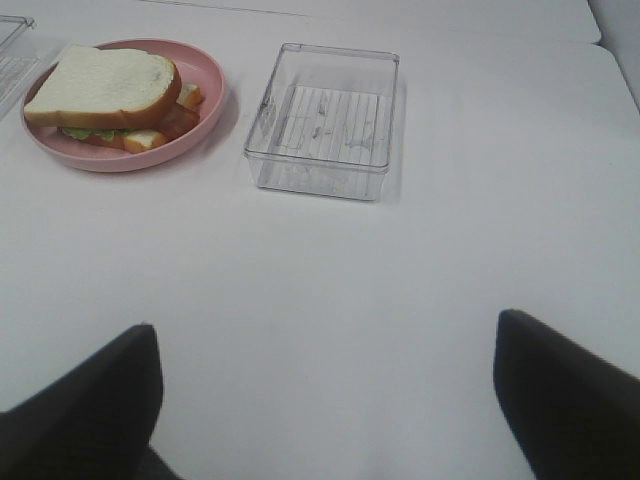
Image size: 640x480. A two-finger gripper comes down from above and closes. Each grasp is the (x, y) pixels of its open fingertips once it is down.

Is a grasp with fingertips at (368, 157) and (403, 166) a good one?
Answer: Yes

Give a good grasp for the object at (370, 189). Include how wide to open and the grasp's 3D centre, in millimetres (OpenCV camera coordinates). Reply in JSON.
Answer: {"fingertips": [[234, 134], [284, 141]], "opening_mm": 52, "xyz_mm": [-60, -84, 498]}

